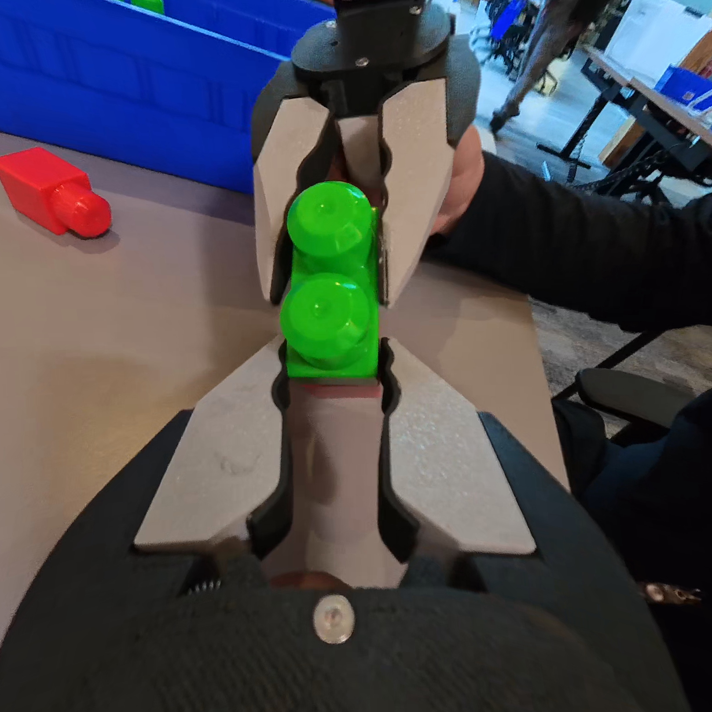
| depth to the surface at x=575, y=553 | 6 centimeters |
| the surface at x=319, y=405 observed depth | 20 centimeters |
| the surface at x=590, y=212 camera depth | 30 centimeters |
